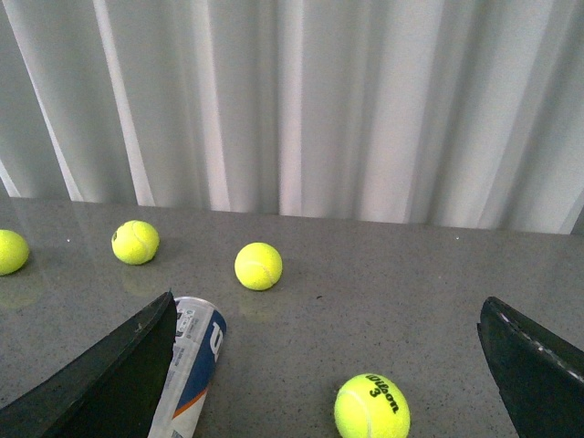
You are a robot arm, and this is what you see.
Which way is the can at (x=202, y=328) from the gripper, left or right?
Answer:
Left
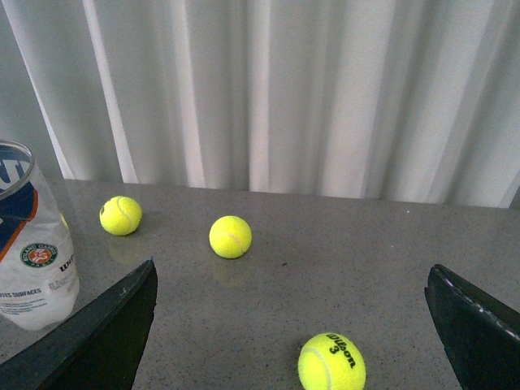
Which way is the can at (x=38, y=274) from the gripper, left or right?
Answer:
Left
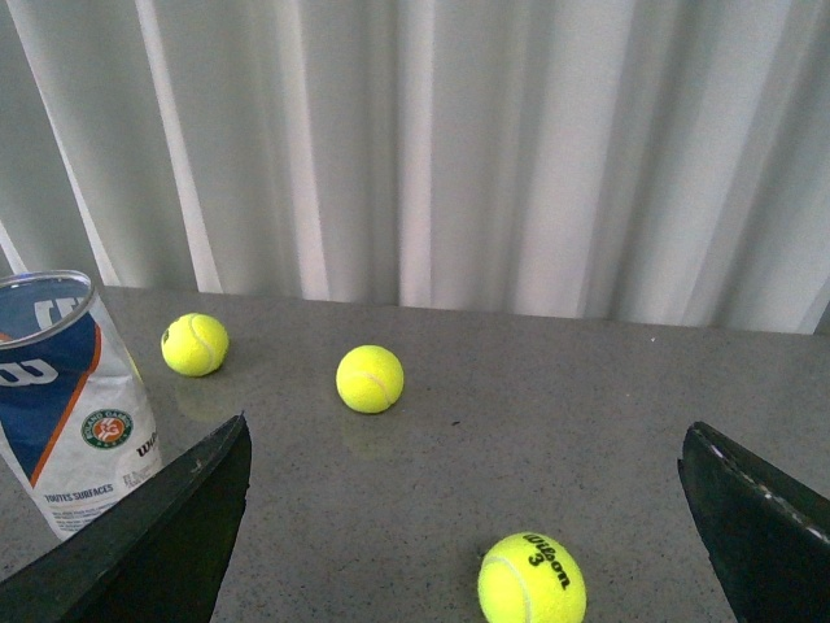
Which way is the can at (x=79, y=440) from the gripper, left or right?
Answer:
Left
